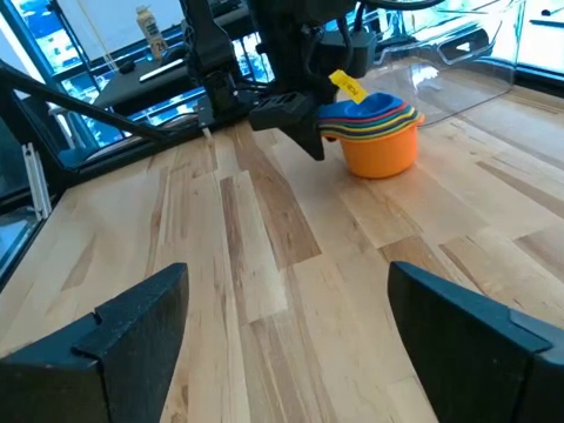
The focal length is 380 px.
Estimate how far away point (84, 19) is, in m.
3.197
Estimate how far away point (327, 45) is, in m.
0.386
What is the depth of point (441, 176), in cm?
38.3
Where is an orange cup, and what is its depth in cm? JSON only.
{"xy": [378, 156], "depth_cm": 39.7}
